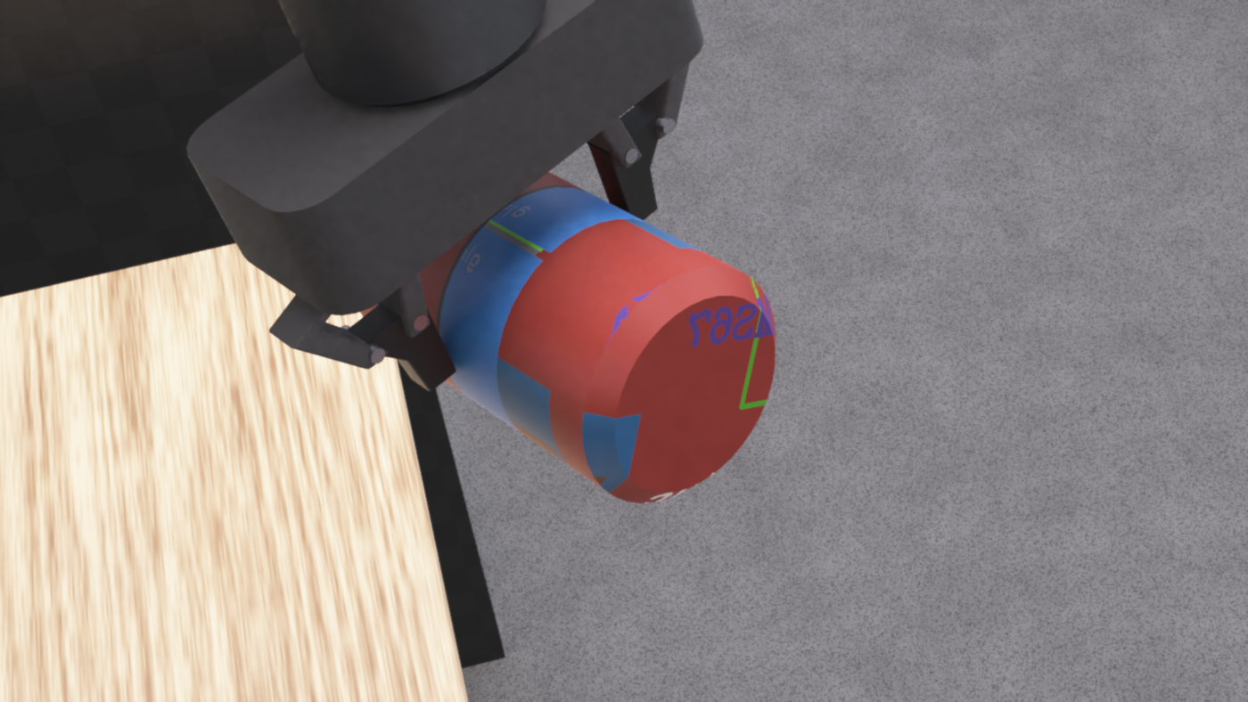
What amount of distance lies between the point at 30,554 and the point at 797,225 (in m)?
1.128

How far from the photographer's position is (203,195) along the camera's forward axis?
1.120 meters

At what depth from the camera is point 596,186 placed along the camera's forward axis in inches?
76.08

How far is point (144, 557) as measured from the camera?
2.801 feet

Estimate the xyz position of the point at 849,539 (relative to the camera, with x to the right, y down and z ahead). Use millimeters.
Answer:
(197, 165, 1622)

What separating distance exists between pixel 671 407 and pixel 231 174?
128 mm

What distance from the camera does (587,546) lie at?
1.641 meters

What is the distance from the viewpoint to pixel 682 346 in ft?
1.585

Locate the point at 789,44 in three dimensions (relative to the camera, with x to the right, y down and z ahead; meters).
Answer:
(0.182, -0.338, 2.050)

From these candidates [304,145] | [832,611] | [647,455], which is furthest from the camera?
[832,611]

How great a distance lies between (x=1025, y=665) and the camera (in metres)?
1.526

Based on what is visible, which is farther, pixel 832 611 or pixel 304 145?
pixel 832 611

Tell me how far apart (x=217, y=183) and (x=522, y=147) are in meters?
0.076

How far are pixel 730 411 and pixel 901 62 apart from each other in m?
1.568

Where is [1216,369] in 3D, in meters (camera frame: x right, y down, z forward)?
(0.544, 0.017, 1.708)

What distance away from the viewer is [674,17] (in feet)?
1.601

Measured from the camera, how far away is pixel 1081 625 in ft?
5.073

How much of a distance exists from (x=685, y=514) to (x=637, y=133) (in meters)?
1.143

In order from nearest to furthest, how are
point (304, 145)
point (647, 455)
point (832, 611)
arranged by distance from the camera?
point (304, 145)
point (647, 455)
point (832, 611)

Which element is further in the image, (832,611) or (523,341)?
(832,611)

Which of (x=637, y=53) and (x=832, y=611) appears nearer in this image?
(x=637, y=53)

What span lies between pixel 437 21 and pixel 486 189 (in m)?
0.048

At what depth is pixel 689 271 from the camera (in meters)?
0.483
